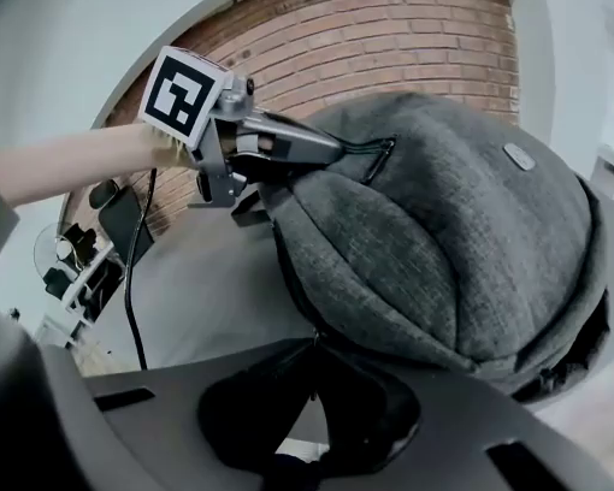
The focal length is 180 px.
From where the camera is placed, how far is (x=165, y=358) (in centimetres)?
17.8

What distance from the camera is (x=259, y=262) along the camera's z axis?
0.242 m

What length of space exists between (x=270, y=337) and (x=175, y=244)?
0.413 meters

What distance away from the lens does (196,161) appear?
0.137 metres

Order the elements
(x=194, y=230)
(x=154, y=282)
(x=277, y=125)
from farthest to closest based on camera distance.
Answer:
(x=194, y=230)
(x=154, y=282)
(x=277, y=125)

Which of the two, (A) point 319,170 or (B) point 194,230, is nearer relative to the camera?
(A) point 319,170

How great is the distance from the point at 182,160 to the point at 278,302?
173 millimetres

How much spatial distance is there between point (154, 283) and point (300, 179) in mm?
375

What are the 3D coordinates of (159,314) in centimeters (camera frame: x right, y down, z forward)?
(-24.2, 11.1, 24.2)

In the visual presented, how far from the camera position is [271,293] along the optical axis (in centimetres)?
19.8

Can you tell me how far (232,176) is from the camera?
177 millimetres

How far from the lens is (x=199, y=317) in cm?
20.9

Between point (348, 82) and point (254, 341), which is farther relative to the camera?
point (348, 82)

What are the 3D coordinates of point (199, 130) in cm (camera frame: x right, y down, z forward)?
(-8.4, -8.8, 11.7)

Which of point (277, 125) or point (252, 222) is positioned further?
point (252, 222)

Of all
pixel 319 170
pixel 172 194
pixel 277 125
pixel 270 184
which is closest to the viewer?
pixel 277 125

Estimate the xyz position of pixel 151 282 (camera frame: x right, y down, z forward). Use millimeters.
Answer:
(-346, 79, 332)

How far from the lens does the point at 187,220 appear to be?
20.59 inches

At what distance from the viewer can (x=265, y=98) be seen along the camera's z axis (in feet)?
1.925

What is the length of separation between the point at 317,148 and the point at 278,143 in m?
0.037

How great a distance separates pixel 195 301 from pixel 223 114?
23.4 cm

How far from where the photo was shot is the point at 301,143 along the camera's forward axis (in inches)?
6.09

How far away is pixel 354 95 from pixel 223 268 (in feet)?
2.312
